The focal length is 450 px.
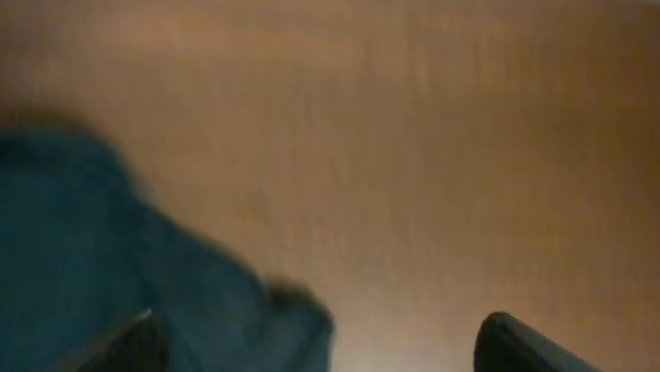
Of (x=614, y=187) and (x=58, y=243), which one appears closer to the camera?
(x=58, y=243)

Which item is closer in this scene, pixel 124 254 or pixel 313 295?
pixel 124 254

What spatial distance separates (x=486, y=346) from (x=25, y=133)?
33.1cm

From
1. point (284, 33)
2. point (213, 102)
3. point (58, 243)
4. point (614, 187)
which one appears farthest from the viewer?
point (614, 187)

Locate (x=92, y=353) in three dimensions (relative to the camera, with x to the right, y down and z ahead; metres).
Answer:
(-0.039, 0.027, 0.070)

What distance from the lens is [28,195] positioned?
0.296 metres

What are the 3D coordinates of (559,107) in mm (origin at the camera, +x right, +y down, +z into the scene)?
(219, -75, 432)

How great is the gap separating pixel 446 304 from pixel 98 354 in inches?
12.89

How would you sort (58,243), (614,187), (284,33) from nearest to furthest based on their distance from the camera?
1. (58,243)
2. (284,33)
3. (614,187)

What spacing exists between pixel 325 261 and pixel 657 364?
12.74 inches

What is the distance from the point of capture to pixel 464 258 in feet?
1.227

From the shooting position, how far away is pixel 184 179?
32.6 cm

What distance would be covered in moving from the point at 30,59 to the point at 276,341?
27.0 centimetres

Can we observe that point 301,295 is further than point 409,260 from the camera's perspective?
No

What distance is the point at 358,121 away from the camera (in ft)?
1.224

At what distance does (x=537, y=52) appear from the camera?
1.438 feet

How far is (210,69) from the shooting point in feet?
1.142

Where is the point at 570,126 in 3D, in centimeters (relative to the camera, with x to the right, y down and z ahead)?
(22.9, -5.6, 43.1)

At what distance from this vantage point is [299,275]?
13.18 inches

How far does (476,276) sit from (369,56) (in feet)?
0.680

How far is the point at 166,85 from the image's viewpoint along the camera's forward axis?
0.336 m

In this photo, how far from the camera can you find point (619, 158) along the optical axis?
1.444 ft

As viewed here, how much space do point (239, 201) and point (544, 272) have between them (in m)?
0.270
